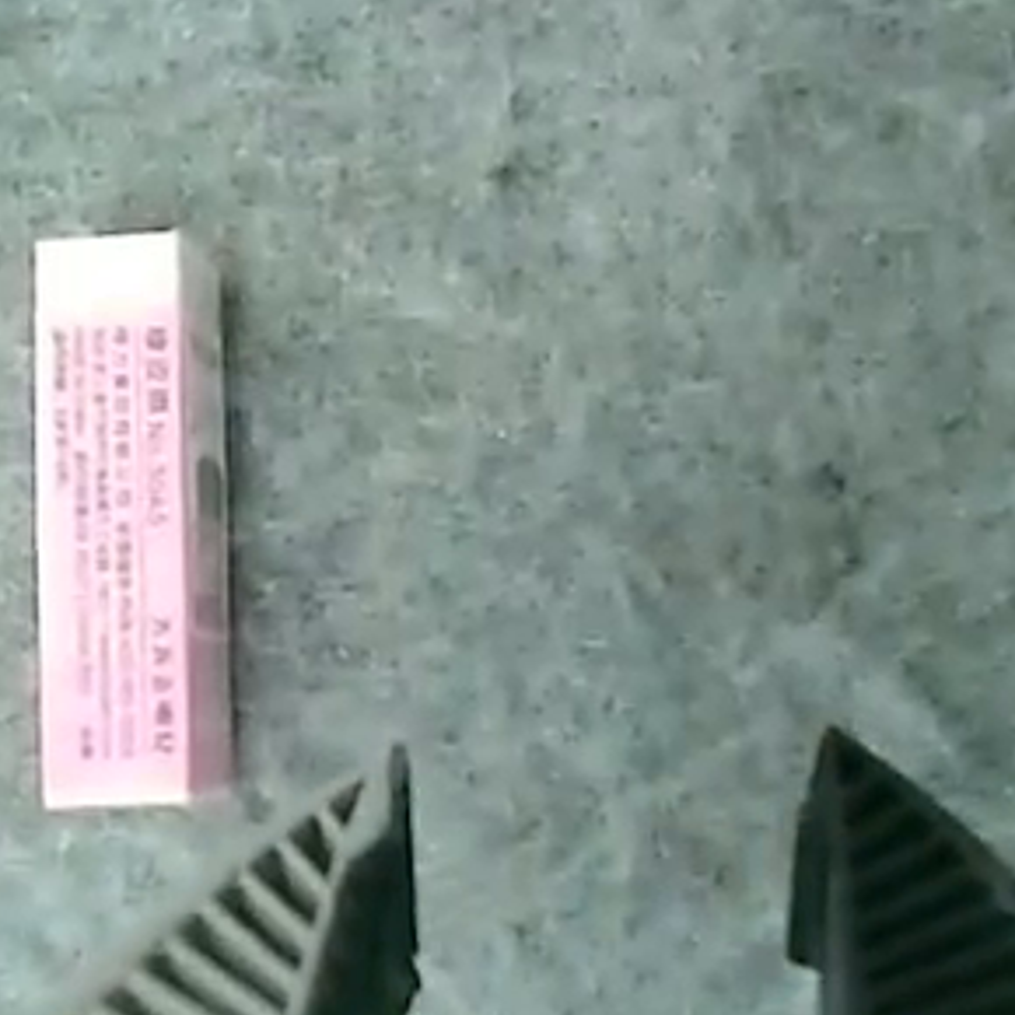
**What distance is the pink eraser from the camera at?
A. 4.2 inches
B. 6.6 inches**
B

**Longest visible extent of the pink eraser?
A. 0.2 inches
B. 1.1 inches
C. 0.5 inches
D. 2.4 inches**
D

**How wide is the pink eraser, so I know how far to open the claw?
A. 0.8 inches
B. 1.2 inches**
A

